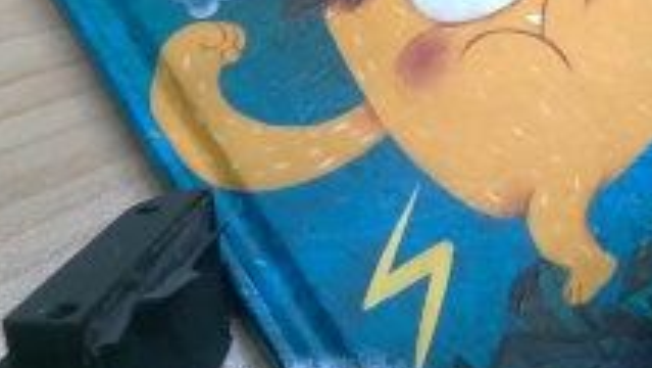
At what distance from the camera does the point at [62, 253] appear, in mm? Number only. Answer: 104
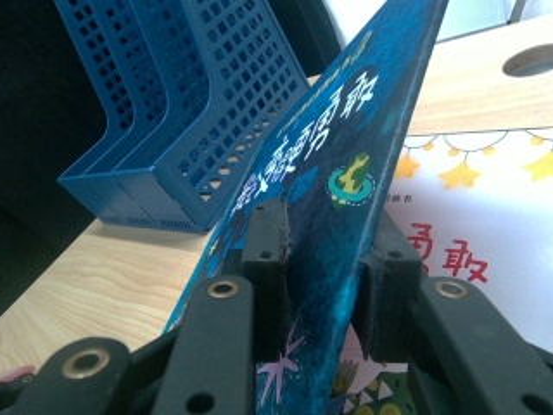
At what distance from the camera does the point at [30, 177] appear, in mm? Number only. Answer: 1115
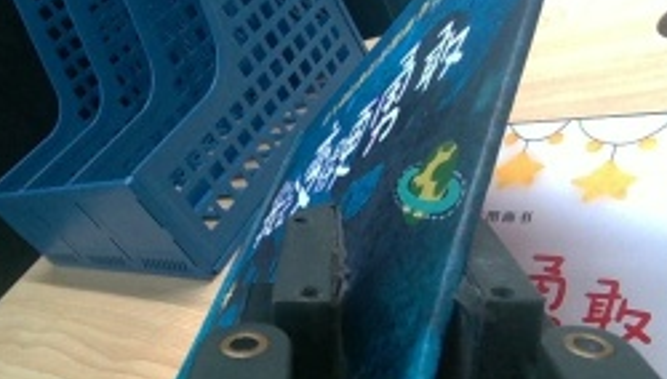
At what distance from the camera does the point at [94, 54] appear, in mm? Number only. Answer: 499
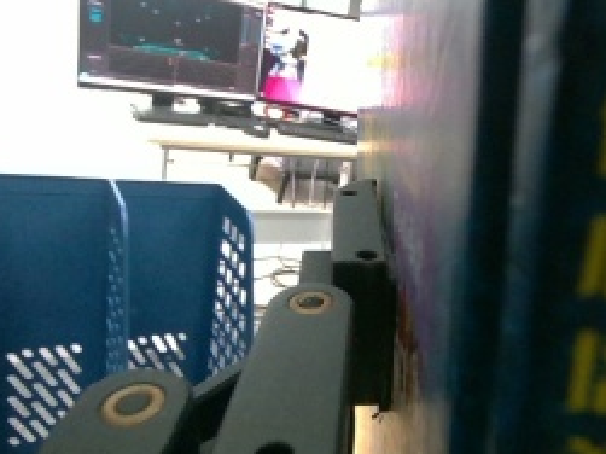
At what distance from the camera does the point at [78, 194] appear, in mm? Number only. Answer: 389
